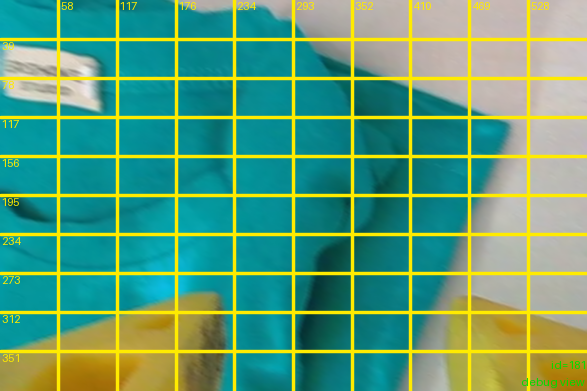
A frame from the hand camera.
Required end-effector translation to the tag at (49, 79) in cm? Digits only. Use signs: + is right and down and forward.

[-9, +0, +9]

